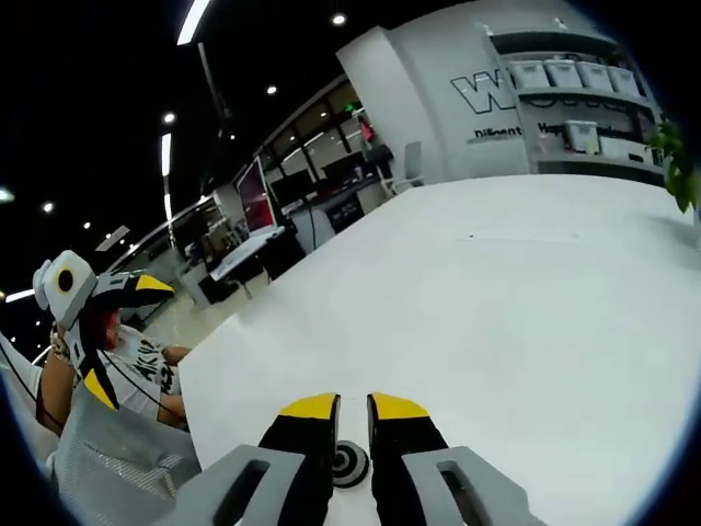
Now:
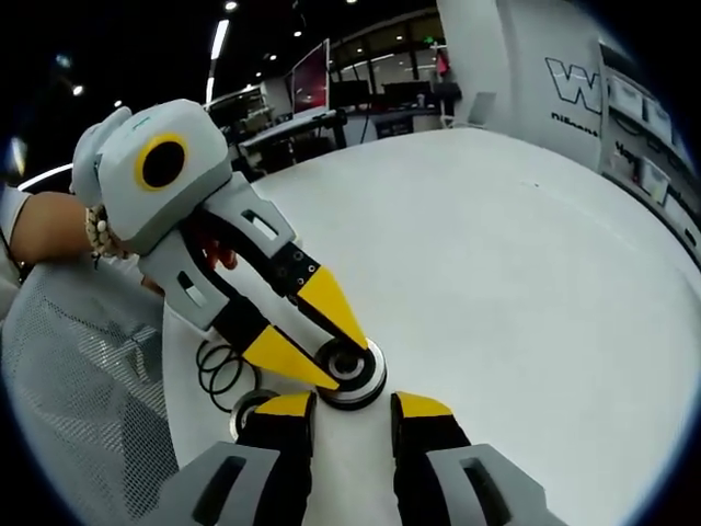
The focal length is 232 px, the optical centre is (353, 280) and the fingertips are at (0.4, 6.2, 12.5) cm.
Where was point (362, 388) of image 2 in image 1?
[351, 474]
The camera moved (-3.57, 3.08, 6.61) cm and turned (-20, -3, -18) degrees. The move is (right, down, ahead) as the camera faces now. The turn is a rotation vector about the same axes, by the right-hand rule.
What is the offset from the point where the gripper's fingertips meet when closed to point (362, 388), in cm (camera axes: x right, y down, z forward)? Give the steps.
In image 1: (351, 474)
Lens distortion: too large to triangulate
Depth ≈ 11.3 cm
Right of the camera ≈ 0.5 cm
Down from the camera ≈ 5.7 cm
From the fingertips = (right, down, depth) - fingertips = (0.5, 5.7, 11.3) - (0.4, 6.2, 12.5) = (0.1, -0.5, -1.2) cm
Would closing now pinch that exact spot? yes
